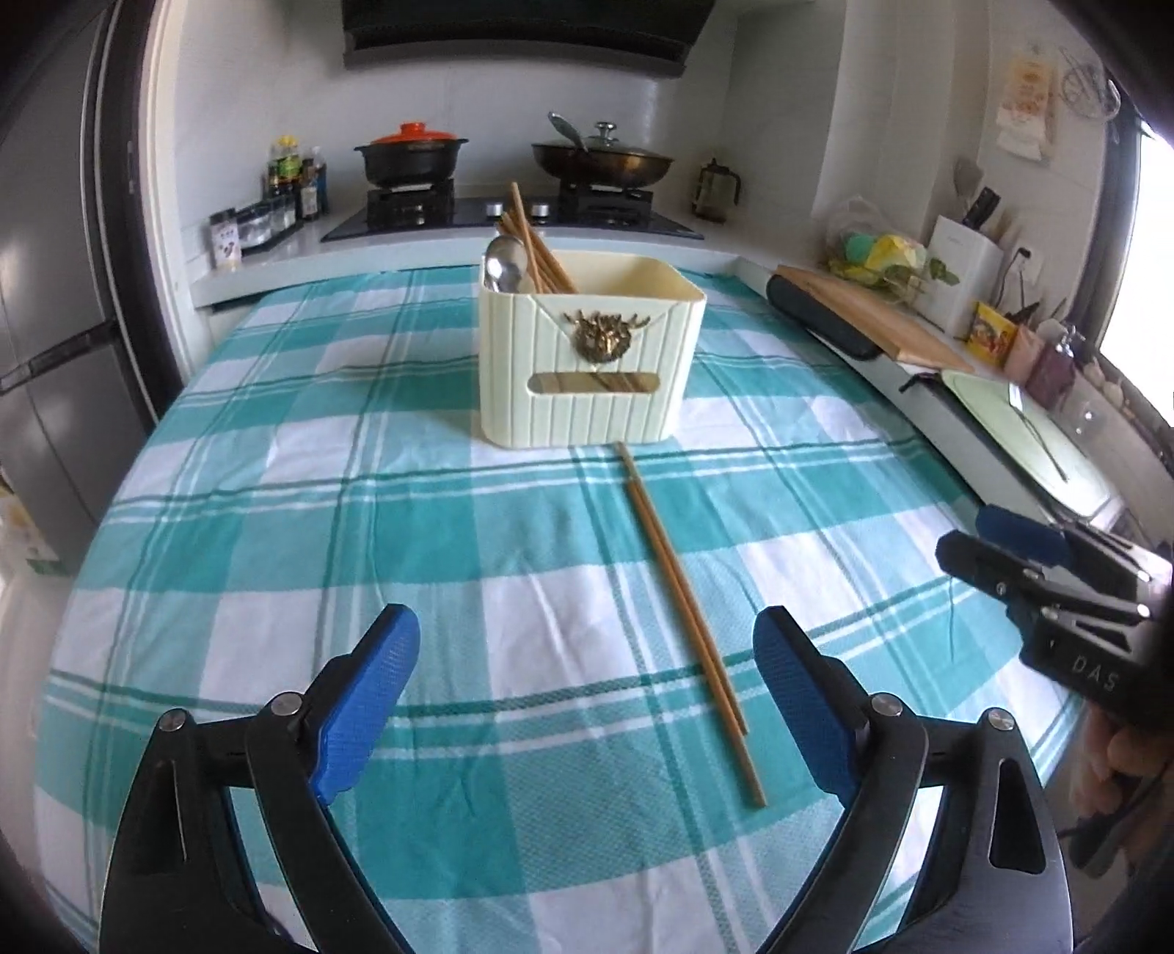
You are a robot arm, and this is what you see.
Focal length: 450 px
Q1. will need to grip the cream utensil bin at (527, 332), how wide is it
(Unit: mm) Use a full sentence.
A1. Edge to edge, the cream utensil bin at (527, 332) spans 151 millimeters.

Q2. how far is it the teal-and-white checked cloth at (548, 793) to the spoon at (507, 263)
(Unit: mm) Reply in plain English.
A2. Straight-line distance, the teal-and-white checked cloth at (548, 793) to the spoon at (507, 263): 359 millimeters.

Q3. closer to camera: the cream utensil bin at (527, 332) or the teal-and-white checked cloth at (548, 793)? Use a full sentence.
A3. Of the cream utensil bin at (527, 332) and the teal-and-white checked cloth at (548, 793), the shallower in depth is the teal-and-white checked cloth.

